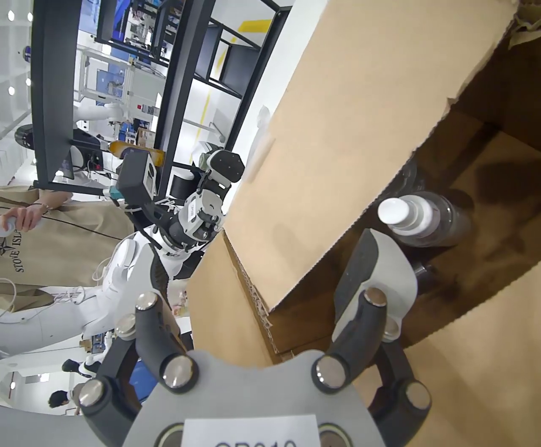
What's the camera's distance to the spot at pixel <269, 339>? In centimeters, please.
about 17.0 cm

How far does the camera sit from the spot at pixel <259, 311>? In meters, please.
about 0.183 m

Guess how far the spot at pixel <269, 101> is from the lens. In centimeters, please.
about 47.0 cm

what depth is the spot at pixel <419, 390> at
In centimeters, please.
about 6.3 cm

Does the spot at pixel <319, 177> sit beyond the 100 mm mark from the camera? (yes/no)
yes

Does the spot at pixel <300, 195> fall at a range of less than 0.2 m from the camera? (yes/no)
yes

